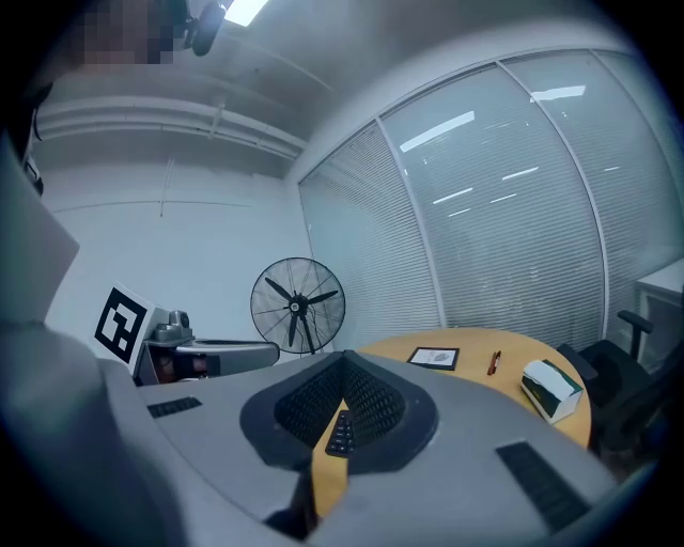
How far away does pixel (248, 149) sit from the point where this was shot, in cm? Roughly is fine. 152 cm.
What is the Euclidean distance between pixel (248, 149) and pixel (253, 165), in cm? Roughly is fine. It's about 31 cm.
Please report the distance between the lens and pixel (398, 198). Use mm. About 968 mm from the camera.
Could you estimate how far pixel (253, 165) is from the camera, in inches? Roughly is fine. Pixel (253, 165) sits about 60 in away.
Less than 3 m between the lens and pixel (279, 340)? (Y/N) Y
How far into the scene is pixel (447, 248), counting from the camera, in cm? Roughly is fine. Around 81 cm.
